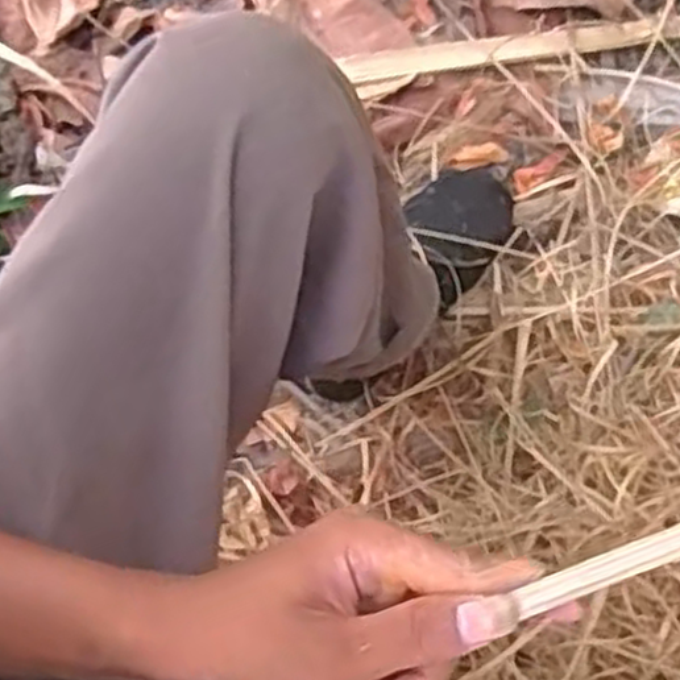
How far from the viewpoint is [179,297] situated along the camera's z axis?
43.2 centimetres

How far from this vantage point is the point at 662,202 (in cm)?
89.2

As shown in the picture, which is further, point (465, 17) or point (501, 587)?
point (465, 17)

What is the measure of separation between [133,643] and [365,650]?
86 mm

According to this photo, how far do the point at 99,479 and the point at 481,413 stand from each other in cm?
43.4

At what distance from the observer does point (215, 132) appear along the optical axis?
0.406 meters

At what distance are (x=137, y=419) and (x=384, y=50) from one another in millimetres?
638

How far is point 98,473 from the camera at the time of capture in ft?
1.484

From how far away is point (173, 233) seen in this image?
0.423 meters

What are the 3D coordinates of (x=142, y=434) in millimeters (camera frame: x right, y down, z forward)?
(-87, 42, 448)

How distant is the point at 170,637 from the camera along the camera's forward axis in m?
0.351

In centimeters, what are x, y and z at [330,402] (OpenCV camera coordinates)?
(-0.8, 5.4, 86.6)

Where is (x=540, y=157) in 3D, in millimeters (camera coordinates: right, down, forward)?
(186, -168, 935)

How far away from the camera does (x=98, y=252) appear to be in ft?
1.408

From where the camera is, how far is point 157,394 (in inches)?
17.50

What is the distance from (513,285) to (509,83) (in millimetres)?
200

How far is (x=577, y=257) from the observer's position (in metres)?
0.870

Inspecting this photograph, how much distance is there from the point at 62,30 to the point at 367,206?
0.626 m

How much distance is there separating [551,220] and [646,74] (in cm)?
18.0
